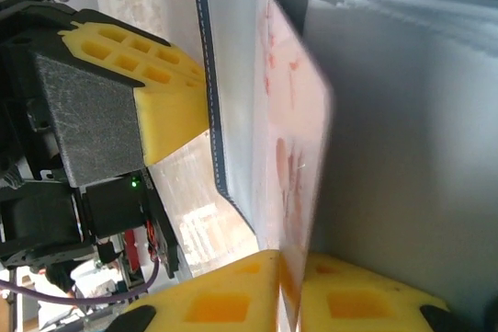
i need the depth for the wallet seen at (440, 83)
I need it in metres. Round it.
0.06m
Would a move to the left bring the gripper in line with the wallet seen at (440, 83)? (yes/no)
No
How big a vertical shift, in the end effector's frame, aims the gripper at the wallet seen at (440, 83), in metres? Round it.
Up 0.05m
